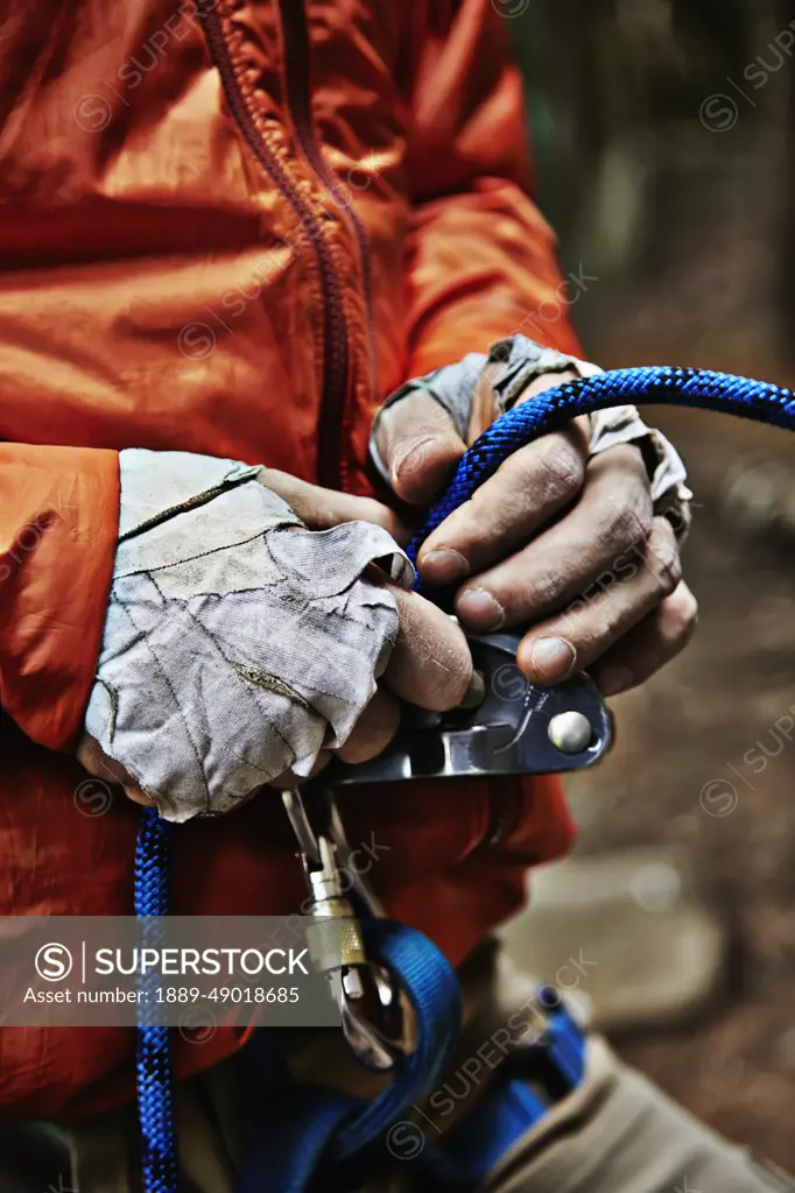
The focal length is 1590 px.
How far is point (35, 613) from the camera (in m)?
0.41
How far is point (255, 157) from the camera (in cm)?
47.3
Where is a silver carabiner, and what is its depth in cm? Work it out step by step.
Location: (351, 961)
Endpoints: (296, 788), (387, 1070)
Span in the image = sqrt((387 - 296)**2 + (1070 - 788)**2) = 296 px
Actual span ~ 8.5 cm
Distance from the camera = focal length * actual span / span in the image = 1590 * 8.5 / 296 = 45.7 cm
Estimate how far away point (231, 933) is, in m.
0.47
